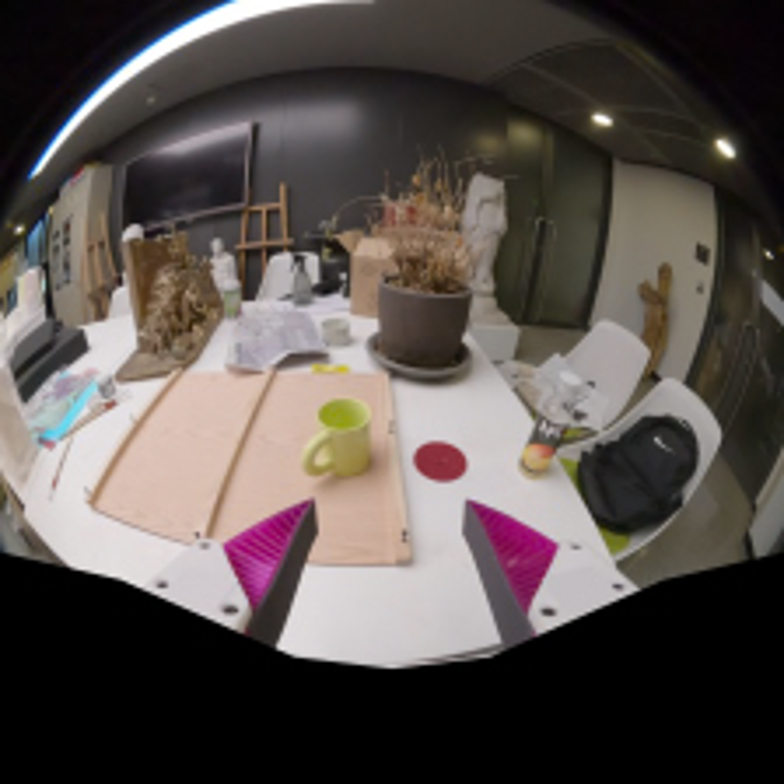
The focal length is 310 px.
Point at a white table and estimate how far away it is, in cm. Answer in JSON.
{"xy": [393, 596], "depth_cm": 29.7}
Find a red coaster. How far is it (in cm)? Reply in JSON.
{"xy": [442, 460], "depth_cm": 49.4}
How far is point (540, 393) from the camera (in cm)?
119.0
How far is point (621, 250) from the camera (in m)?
2.611
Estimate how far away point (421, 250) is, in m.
0.637
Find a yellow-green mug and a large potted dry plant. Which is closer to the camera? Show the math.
Yellow-green mug: pixel (337, 435), depth ≈ 40.0 cm
Large potted dry plant: pixel (425, 309), depth ≈ 62.7 cm
Compare the depths: 40.0 < 62.7
Answer: yellow-green mug
